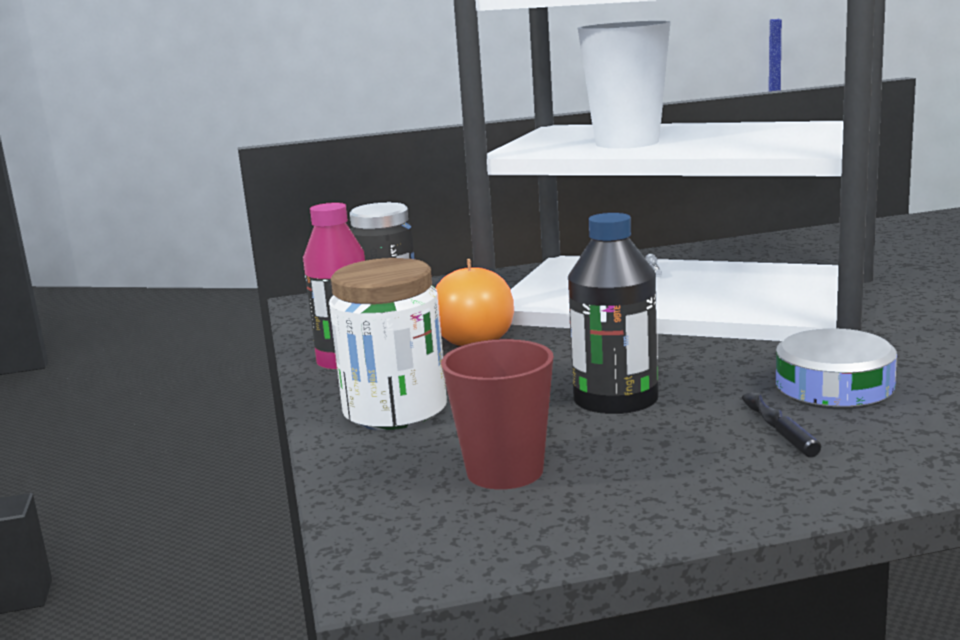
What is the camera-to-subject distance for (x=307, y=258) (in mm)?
907

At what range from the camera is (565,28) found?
3923mm

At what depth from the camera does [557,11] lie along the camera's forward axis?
153.98 inches

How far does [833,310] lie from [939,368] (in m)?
0.12

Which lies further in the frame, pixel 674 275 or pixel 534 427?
pixel 674 275

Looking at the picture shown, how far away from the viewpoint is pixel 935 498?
25.28 inches

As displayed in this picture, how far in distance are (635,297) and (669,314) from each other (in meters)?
0.20

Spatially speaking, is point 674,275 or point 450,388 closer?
point 450,388

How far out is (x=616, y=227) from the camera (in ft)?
2.52

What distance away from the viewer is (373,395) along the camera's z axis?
2.566 feet

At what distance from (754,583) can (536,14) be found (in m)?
0.67

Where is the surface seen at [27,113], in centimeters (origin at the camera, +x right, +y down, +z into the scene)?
(-195.5, -89.2, 463.3)

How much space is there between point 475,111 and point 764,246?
42.6 centimetres

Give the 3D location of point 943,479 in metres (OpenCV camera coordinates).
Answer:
(0.287, 0.099, 0.663)

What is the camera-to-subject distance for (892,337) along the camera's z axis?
2.962ft

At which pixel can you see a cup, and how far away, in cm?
(625,80), 93.8 cm

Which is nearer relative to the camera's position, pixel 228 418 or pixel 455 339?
pixel 455 339

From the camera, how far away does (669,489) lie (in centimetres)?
67.7
